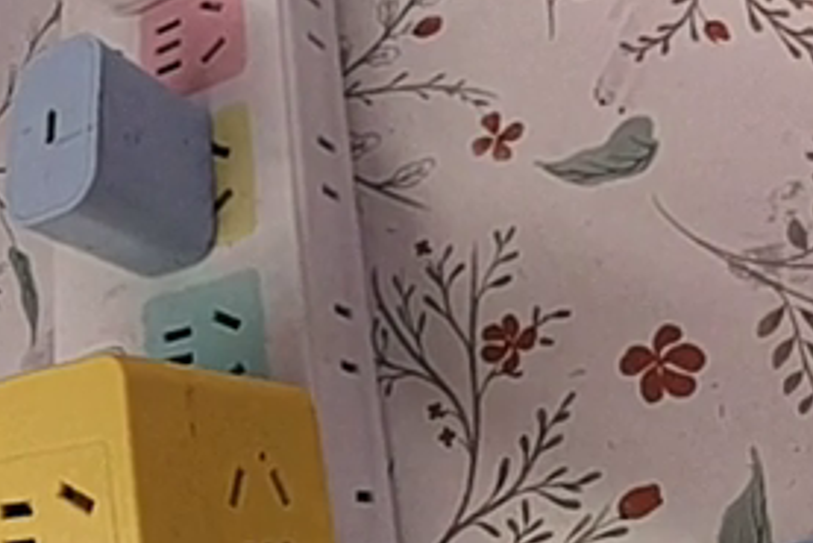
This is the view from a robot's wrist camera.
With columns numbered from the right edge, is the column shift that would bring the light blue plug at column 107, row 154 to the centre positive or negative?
negative

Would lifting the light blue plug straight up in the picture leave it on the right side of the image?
no

